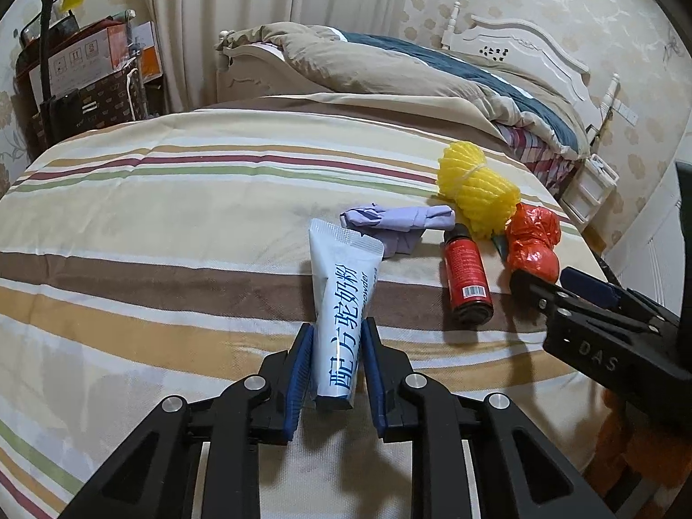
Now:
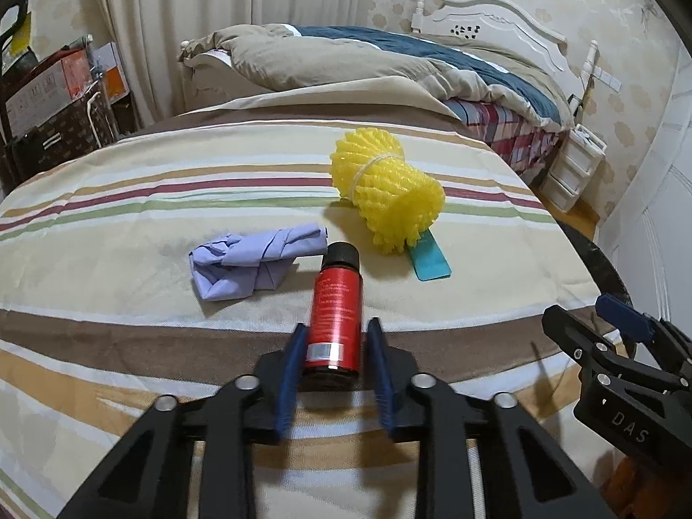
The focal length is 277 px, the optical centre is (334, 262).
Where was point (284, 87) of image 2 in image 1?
[349, 89]
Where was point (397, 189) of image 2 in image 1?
[498, 191]
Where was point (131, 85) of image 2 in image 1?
[165, 67]
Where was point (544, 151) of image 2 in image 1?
[560, 177]
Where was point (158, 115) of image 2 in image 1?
[188, 101]
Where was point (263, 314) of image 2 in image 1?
[404, 271]
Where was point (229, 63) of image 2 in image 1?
[282, 57]
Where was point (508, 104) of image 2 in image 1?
[536, 130]
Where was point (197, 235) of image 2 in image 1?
[329, 203]
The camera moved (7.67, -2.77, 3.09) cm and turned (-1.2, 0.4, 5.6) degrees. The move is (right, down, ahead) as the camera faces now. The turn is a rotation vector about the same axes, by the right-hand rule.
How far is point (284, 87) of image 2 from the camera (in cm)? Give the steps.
In image 1: (349, 89)
Lens distortion: too large to triangulate
Depth ≈ 40.7 cm
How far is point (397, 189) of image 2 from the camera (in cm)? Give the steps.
In image 1: (498, 191)
Lens distortion: too large to triangulate
Depth ≈ 13.2 cm
